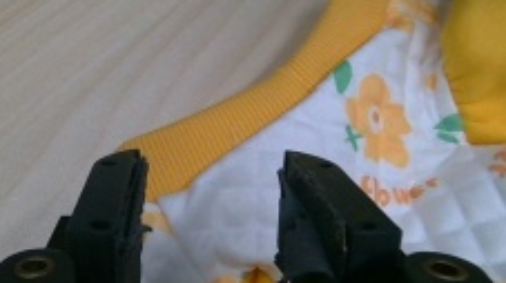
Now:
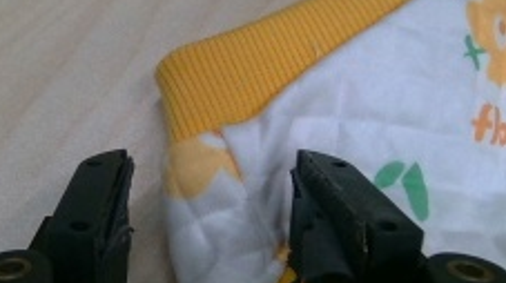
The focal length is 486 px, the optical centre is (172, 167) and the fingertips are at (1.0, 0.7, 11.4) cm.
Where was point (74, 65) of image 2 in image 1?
[49, 156]
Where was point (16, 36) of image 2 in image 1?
[3, 133]
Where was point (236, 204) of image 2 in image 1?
[170, 256]
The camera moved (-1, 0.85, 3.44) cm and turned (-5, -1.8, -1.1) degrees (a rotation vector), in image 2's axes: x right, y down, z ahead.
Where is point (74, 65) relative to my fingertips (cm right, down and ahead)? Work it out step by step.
Match in image 1: (49, 156)
Lens distortion: small
With the camera's turn undone = (49, 156) rotated by (5, 1.8, 1.1) degrees = (65, 111)
Parallax in y = 111 − 65 = 46 px
Pixels from centre = 111 − 167 = -56 px
Depth = (focal length × move down − pixels from centre × move ahead) / parallax = (486 × 0.85 − (-56) × 3.44) / 46 = (413.1 − (-192.64)) / 46 = 605.74 / 46 = 13.2 cm
Right of the camera = (x − centre x) × depth / focal length = (74 − 172) × 13.2 / 486 = -2.7 cm
Down from the camera = (y − centre y) × depth / focal length = (65 − 167) × 13.2 / 486 = -2.8 cm
From the fingertips = (right, down, depth) − fingertips = (-2.7, -2.8, 13.2) − (1.0, 0.7, 11.4) = (-3.7, -3.5, 1.8) cm
Between the fingers? no
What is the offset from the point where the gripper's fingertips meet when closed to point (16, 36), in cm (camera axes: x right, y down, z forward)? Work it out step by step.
Match in image 1: (3, 133)
Lens distortion: small
With the camera's turn undone = (3, 133) rotated by (5, 1.8, 1.1) degrees = (19, 87)
Parallax in y = 87 − 36 = 51 px
Pixels from centre = 87 − 167 = -80 px
Depth = (focal length × move down − pixels from centre × move ahead) / parallax = (486 × 0.85 − (-80) × 3.44) / 51 = (413.1 − (-275.2)) / 51 = 688.3 / 51 = 13.5 cm
Right of the camera = (x − centre x) × depth / focal length = (16 − 172) × 13.5 / 486 = -4.3 cm
Down from the camera = (y − centre y) × depth / focal length = (36 − 167) × 13.5 / 486 = -3.6 cm
From the fingertips = (right, down, depth) − fingertips = (-4.3, -3.6, 13.5) − (1.0, 0.7, 11.4) = (-5.3, -4.3, 2.1) cm
Between the fingers? no
